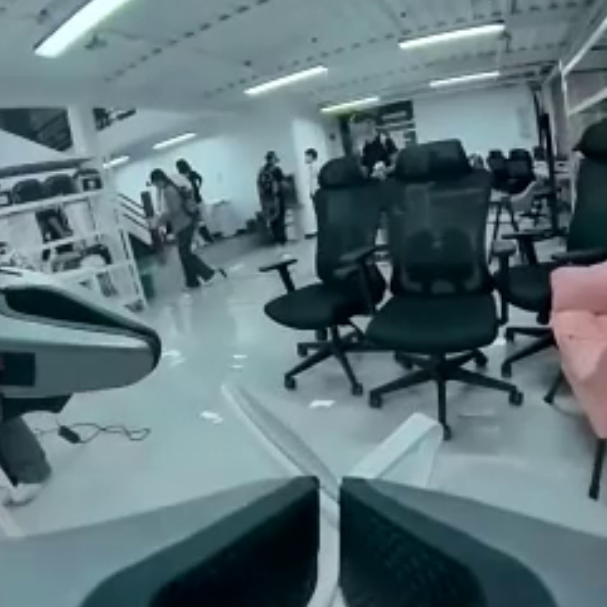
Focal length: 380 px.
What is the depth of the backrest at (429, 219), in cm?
178.8
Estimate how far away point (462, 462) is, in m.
1.319
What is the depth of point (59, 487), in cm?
144.6
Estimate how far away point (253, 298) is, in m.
3.719
